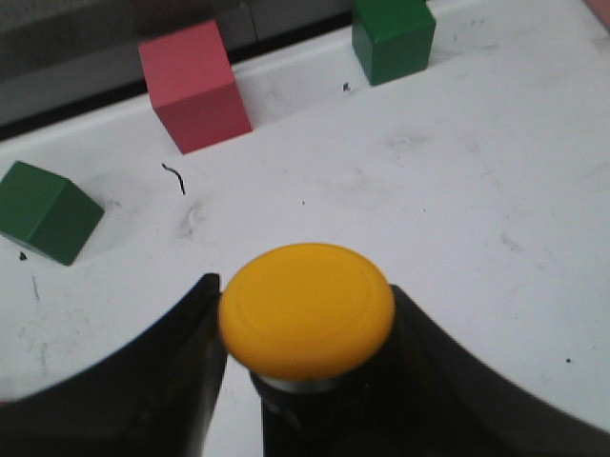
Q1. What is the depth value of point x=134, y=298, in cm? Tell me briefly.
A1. The camera is 32.5 cm from point x=134, y=298.

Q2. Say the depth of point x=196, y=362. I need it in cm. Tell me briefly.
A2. Close to 9.1 cm.

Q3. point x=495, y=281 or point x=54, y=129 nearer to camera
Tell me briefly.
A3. It's point x=495, y=281.

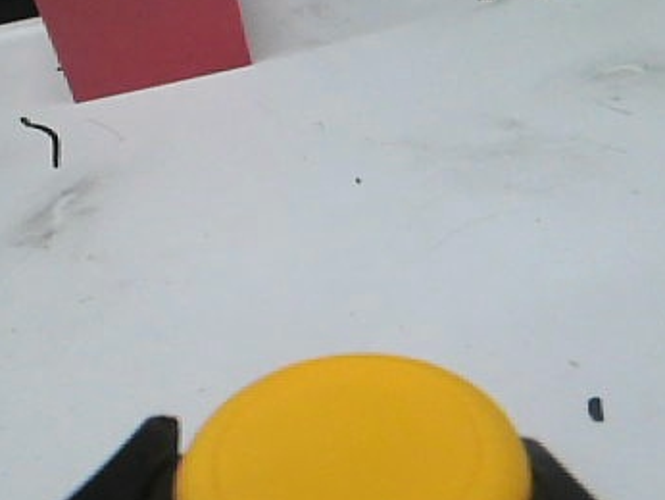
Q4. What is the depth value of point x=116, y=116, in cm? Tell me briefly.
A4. The camera is 30.1 cm from point x=116, y=116.

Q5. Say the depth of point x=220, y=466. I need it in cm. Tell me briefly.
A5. Close to 10.2 cm.

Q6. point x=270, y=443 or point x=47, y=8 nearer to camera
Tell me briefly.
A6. It's point x=270, y=443.

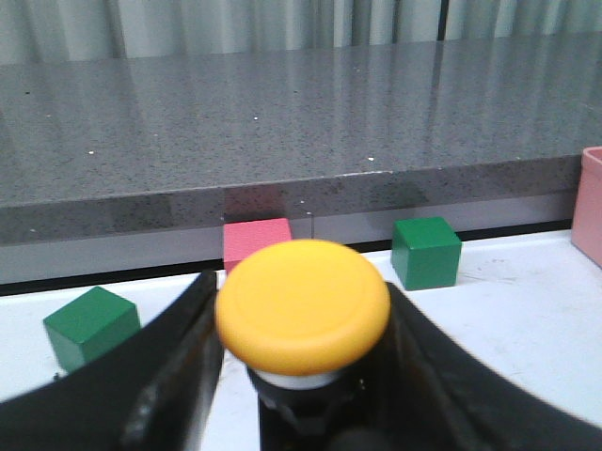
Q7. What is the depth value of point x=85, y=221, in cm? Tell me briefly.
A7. The camera is 42.2 cm from point x=85, y=221.

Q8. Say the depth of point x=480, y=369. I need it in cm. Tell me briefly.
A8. Close to 7.9 cm.

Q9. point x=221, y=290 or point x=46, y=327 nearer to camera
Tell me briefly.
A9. It's point x=221, y=290.

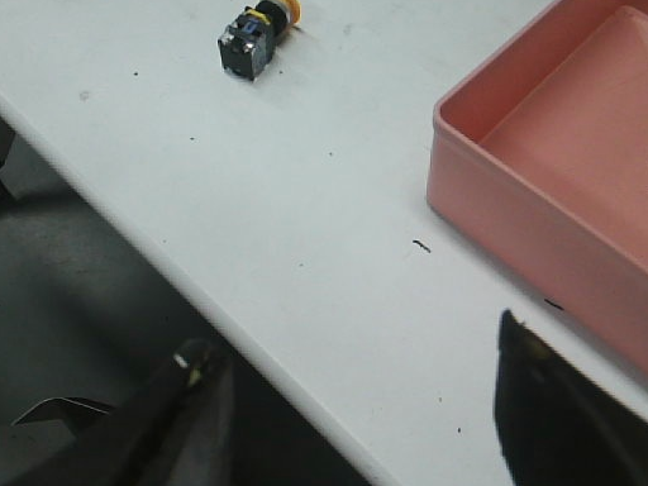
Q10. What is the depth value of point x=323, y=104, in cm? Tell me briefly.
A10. The camera is 49.9 cm from point x=323, y=104.

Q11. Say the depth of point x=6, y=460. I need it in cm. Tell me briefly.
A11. Close to 72.3 cm.

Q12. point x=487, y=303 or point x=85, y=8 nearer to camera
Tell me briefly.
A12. It's point x=487, y=303.

